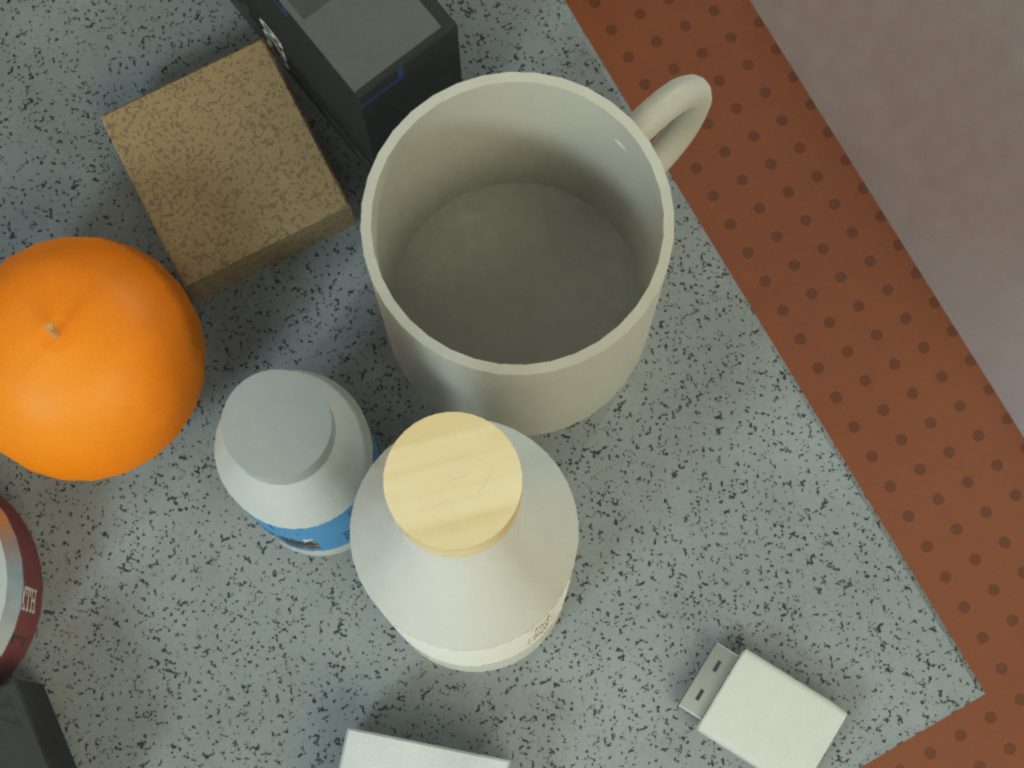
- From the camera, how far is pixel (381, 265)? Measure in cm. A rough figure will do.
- Looks like 61 cm.
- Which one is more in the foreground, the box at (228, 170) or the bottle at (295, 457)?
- The bottle is in front.
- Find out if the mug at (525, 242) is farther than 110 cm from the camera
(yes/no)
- No
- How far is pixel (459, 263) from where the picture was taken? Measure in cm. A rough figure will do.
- I'd estimate 67 cm.
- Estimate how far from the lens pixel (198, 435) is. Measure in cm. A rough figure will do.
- Looks like 66 cm.
